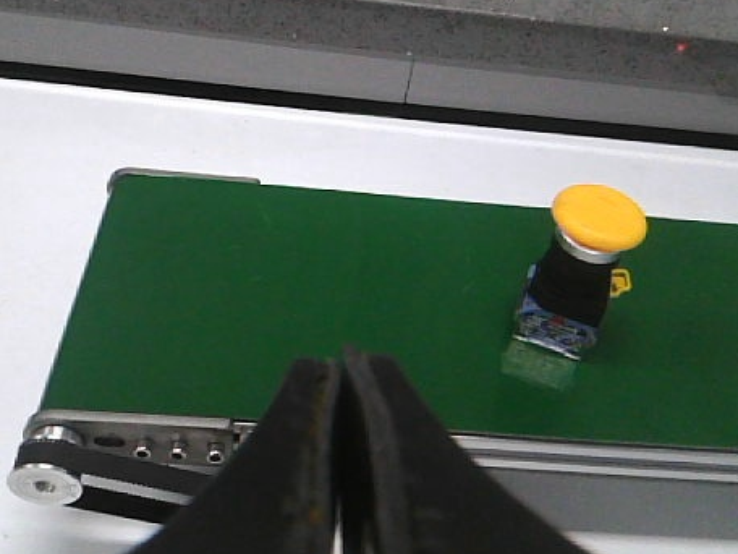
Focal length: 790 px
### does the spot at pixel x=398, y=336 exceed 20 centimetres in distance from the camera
Yes.

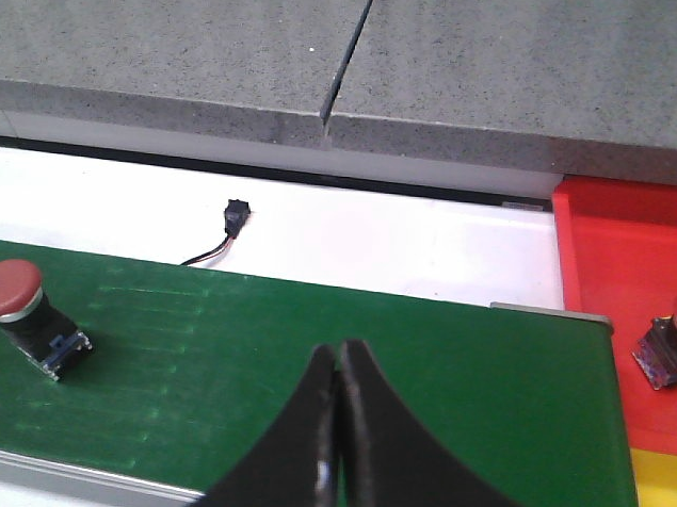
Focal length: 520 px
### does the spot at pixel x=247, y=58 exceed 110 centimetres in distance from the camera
No.

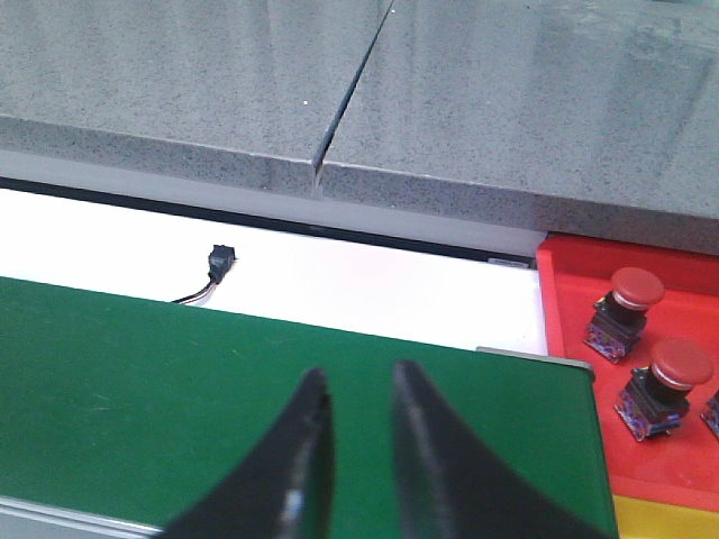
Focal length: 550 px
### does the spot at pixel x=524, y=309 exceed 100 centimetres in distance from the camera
No.

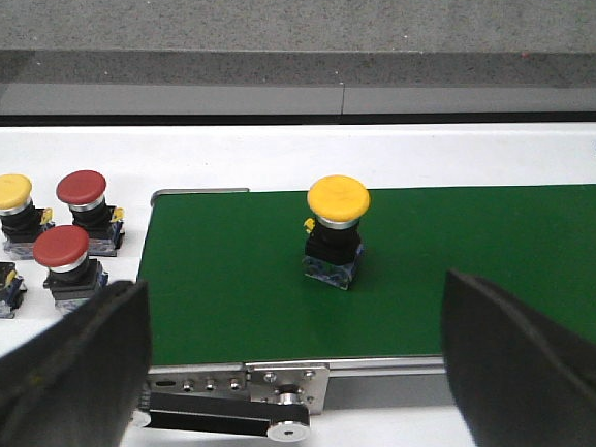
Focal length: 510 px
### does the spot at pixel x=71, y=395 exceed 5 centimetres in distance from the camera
Yes.

